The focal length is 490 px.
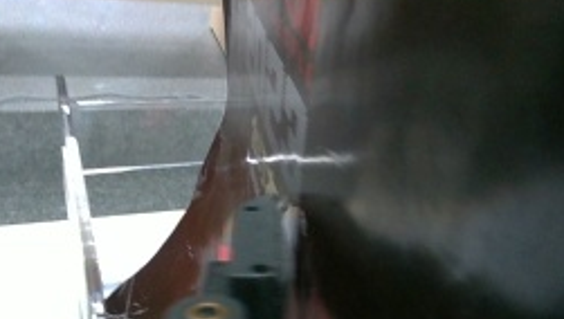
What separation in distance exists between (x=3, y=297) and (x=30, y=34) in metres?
1.758

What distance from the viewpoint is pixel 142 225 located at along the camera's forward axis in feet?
1.143

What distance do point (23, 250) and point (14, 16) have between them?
185.8cm

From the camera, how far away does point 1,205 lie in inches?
44.93

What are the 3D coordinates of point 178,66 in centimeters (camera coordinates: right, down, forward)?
(-38.5, -34.4, 183.9)

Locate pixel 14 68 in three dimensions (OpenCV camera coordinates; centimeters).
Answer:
(-86.8, -29.4, 158.4)

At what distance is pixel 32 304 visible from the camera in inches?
10.63

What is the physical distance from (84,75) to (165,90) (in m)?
0.272

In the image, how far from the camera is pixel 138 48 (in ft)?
6.161

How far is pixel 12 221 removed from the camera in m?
1.112

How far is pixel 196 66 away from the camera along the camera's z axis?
1868 mm

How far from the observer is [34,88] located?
1526 millimetres

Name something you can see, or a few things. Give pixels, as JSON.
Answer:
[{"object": "dark cover", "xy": [268, 99]}]

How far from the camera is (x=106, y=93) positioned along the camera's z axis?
1.581 meters
